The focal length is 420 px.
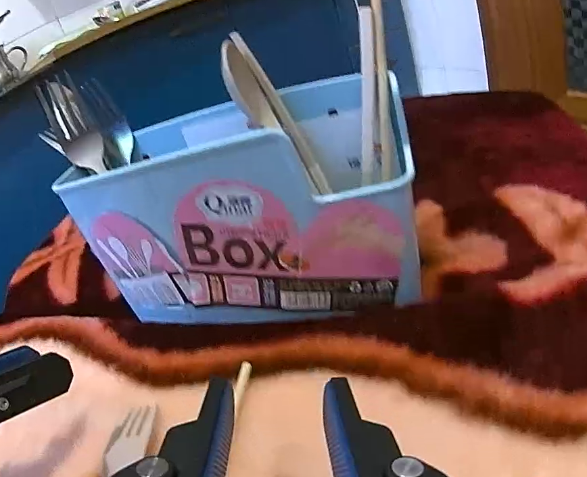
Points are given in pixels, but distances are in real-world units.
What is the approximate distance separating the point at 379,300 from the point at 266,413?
0.08 meters

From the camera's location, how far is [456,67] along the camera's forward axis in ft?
4.46

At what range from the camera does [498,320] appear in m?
0.18

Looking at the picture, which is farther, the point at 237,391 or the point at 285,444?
the point at 237,391

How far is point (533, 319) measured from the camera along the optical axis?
0.17 m

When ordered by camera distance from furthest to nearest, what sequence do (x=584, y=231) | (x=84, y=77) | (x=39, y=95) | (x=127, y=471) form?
(x=84, y=77), (x=39, y=95), (x=584, y=231), (x=127, y=471)

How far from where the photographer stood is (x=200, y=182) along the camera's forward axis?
18.4 centimetres

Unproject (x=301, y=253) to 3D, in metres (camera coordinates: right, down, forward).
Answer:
(0.004, 0.007, 0.201)

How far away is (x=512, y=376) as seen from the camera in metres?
0.16

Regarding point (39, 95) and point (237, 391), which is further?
point (39, 95)

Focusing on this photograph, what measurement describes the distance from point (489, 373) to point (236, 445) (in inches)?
4.66

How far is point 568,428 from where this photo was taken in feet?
0.42

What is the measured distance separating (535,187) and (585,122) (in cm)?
116.4

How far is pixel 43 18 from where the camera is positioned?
957mm

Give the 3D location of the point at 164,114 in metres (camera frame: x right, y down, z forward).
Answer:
(-0.269, -0.269, 0.825)

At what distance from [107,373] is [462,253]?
0.23 metres

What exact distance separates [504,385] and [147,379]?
18.6 centimetres

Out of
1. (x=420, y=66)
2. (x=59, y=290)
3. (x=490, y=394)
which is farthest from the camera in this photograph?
(x=420, y=66)

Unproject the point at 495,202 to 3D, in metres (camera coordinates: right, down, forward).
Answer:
(0.137, -0.027, 0.258)

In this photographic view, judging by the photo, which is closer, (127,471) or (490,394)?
(127,471)

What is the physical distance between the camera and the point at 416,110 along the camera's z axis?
0.42 meters

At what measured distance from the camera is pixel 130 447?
170mm

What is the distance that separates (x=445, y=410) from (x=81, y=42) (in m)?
0.77
